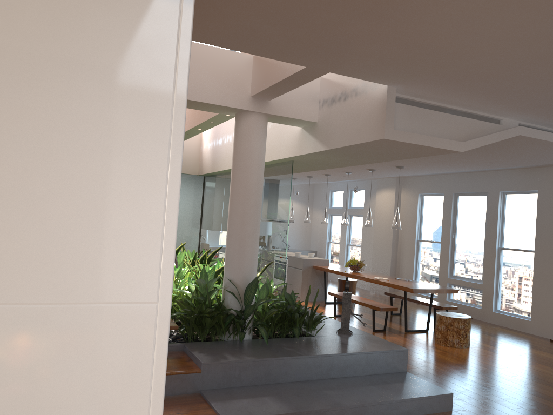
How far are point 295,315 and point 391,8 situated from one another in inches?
123

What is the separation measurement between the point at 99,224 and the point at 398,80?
3.23 m

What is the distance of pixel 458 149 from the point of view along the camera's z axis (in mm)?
4284

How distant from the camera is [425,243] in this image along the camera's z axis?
10.2m

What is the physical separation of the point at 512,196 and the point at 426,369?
4.39 m

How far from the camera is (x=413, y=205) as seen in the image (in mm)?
10461

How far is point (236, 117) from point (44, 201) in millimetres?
3866

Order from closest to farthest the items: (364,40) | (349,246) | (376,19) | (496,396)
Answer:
(376,19), (364,40), (496,396), (349,246)

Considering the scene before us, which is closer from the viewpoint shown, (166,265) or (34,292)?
(34,292)

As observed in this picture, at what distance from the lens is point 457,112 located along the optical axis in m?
4.51

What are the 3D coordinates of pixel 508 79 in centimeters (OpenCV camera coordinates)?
(173, -96, 357)

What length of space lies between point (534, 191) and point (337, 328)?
4682 mm

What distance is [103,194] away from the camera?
40.7 inches

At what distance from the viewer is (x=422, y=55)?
10.6ft

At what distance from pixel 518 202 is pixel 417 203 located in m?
2.39

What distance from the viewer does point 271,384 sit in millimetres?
4045

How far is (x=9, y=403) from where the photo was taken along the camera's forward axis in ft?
3.15

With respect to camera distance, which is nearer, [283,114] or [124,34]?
[124,34]

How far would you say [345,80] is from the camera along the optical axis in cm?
453

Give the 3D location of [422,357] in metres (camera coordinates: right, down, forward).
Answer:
(1.77, 1.83, 5.83)

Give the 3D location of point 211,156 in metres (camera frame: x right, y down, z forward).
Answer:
(-1.10, -0.87, 8.14)

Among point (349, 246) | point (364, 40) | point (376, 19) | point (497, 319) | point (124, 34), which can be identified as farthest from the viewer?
point (349, 246)
